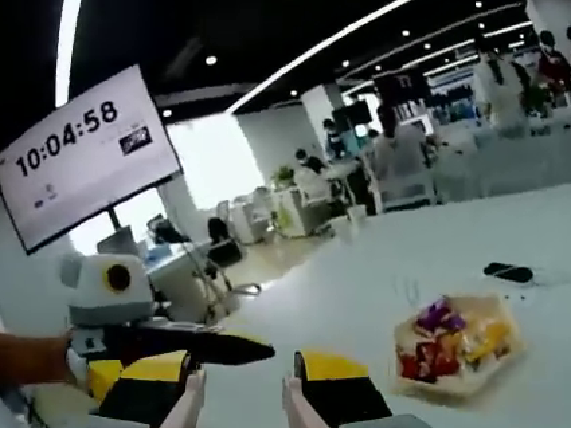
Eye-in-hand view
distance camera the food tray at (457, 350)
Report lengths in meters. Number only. 0.32
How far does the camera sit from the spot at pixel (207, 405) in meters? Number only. 0.41
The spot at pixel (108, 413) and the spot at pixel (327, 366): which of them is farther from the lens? spot at pixel (327, 366)
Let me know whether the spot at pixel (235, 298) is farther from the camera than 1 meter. yes
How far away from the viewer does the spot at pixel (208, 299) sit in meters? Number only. 2.65
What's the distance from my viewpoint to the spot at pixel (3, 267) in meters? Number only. 2.20
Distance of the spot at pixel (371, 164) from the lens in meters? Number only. 2.22
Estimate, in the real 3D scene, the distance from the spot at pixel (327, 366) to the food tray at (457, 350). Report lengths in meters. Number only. 0.36
